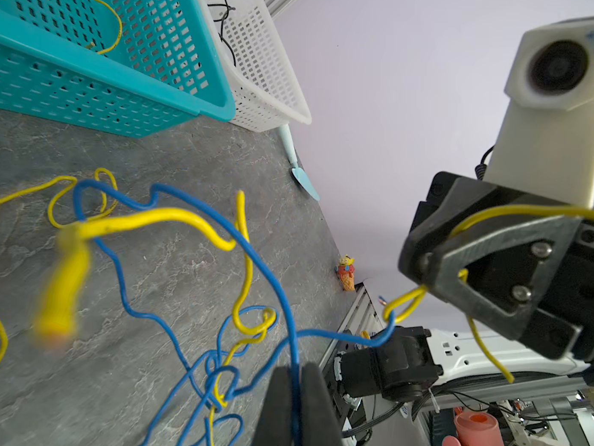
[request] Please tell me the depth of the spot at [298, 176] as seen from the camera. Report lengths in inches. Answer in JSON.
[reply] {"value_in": 25.1}
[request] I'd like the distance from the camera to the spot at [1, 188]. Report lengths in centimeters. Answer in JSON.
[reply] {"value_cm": 19.0}
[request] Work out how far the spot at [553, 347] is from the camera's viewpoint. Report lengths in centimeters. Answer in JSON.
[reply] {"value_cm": 14.1}
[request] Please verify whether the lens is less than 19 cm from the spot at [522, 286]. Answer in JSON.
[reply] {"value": true}
